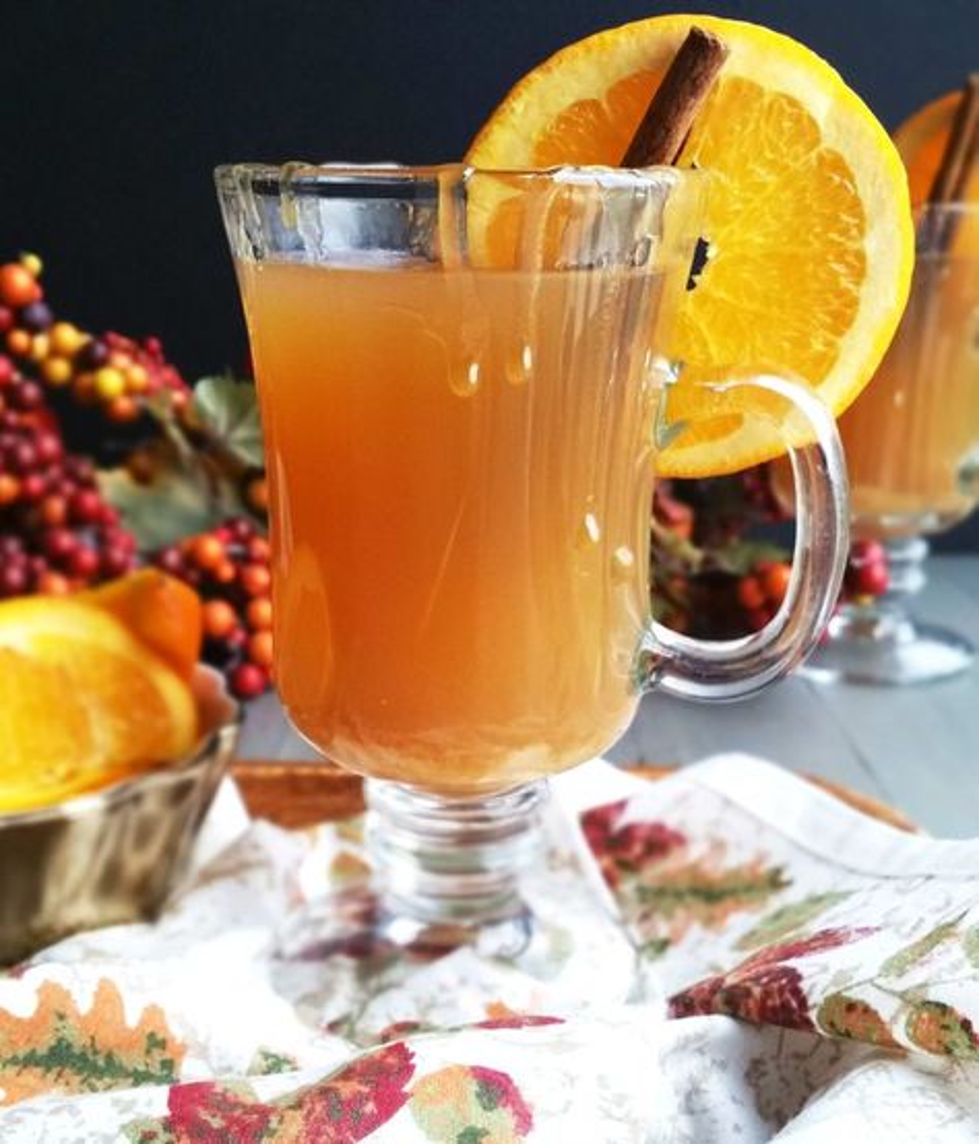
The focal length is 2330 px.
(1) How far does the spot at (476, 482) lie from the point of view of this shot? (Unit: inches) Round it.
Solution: 15 inches
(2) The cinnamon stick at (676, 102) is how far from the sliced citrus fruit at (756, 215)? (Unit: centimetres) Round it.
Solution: 3 centimetres
